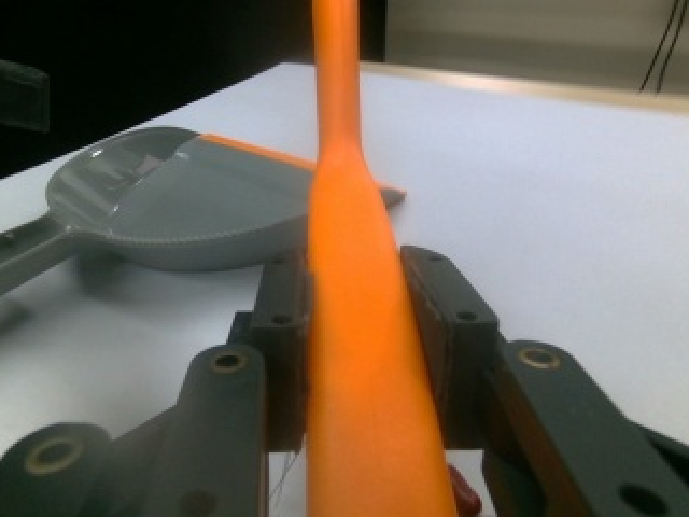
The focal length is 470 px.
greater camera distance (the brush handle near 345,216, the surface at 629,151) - the surface at 629,151
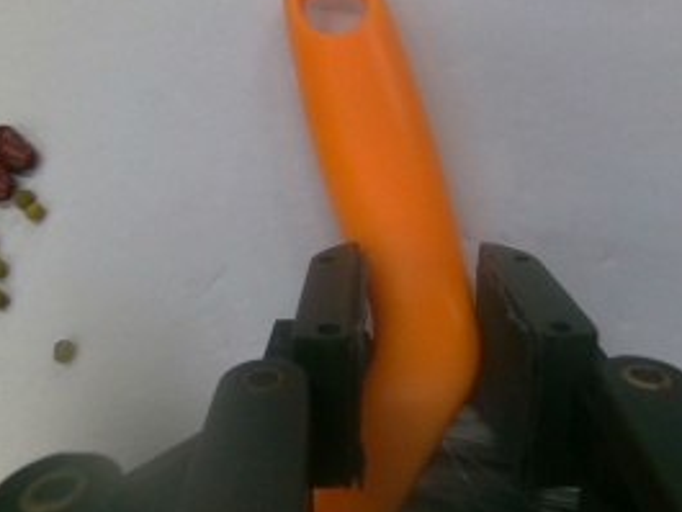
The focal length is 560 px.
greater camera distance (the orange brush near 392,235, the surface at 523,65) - the surface at 523,65
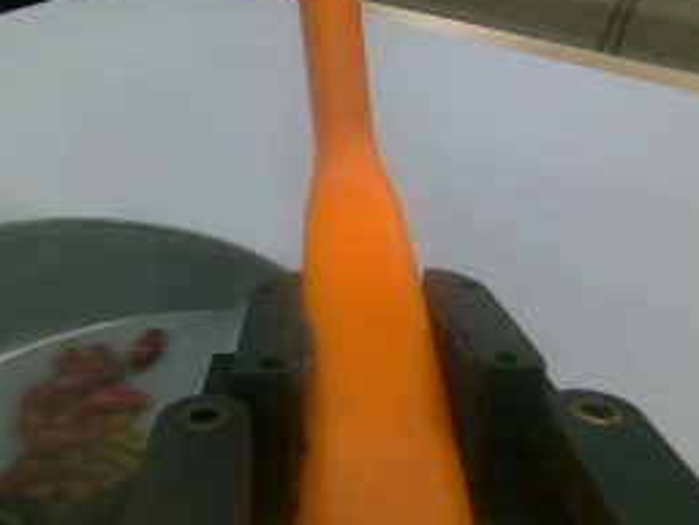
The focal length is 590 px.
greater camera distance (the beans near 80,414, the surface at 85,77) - the surface at 85,77
